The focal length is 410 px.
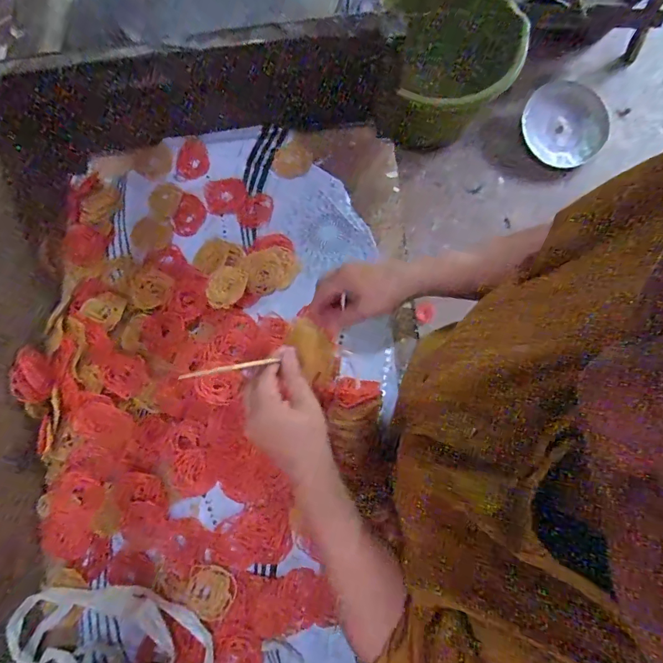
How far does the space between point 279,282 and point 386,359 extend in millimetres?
196

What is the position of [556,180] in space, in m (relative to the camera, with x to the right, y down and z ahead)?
(0.767, -0.512, 1.409)

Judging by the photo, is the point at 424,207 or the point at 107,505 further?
the point at 424,207

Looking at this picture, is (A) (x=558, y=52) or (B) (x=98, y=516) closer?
(B) (x=98, y=516)

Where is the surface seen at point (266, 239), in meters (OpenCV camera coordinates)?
(-0.101, -0.144, 0.645)

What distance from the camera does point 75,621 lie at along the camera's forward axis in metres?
0.538

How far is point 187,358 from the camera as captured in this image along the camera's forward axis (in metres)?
0.592

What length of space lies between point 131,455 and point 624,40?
5.973 ft

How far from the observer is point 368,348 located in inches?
23.45

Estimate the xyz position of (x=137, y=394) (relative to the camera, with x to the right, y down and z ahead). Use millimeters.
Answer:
(-273, 88, 581)

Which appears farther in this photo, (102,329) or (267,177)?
(267,177)

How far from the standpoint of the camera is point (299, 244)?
25.31 inches

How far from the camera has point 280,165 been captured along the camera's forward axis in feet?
2.223

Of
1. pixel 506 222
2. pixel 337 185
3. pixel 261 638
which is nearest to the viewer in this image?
pixel 261 638

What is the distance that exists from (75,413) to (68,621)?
266 millimetres

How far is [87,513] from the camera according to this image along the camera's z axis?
21.73 inches

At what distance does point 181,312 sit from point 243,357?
4.58 inches

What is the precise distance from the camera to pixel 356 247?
63.2cm

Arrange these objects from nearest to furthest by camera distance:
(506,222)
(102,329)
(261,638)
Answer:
1. (261,638)
2. (102,329)
3. (506,222)

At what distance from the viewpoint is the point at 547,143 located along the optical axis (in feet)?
4.680

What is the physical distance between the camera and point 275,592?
0.532 metres

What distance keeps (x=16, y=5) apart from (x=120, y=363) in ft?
2.241

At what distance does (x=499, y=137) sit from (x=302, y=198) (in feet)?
3.629
